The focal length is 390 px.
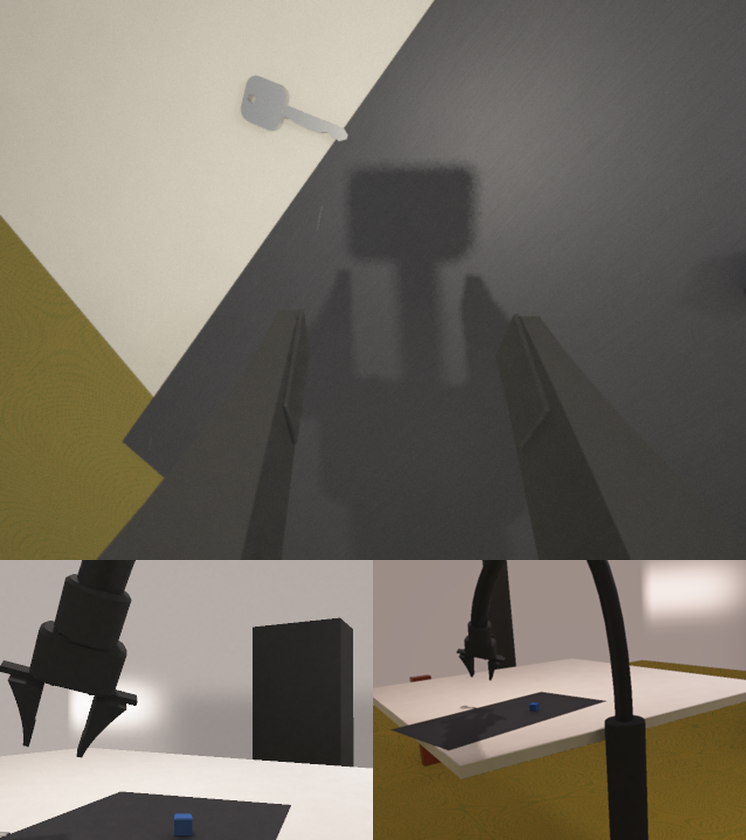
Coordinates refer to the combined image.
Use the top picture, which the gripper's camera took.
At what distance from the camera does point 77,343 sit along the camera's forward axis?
129.6 centimetres

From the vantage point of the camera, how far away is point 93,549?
1579 millimetres

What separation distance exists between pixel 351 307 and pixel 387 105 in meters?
0.10

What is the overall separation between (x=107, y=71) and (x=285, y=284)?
140mm

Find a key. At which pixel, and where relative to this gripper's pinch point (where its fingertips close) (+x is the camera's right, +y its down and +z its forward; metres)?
[277, 109], offset (-0.052, -0.091, 0.088)

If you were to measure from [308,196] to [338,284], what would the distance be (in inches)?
1.81

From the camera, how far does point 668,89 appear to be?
0.15 m

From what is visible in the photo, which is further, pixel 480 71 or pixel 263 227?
pixel 263 227

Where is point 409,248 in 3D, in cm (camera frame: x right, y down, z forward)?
(1.7, -1.5, 18.9)

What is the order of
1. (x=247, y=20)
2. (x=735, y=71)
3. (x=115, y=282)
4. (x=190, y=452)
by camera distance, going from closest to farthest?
(x=190, y=452) < (x=735, y=71) < (x=247, y=20) < (x=115, y=282)

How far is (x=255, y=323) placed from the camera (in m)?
0.22

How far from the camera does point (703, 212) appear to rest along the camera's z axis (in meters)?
0.16

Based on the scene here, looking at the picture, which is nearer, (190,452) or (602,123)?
(190,452)

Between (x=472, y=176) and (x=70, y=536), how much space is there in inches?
85.78

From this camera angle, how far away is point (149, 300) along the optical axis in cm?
23.3

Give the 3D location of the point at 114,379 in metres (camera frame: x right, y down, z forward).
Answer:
(-0.851, 0.329, 1.300)

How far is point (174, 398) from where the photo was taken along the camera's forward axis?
9.77 inches

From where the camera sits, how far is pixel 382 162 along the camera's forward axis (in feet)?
0.59
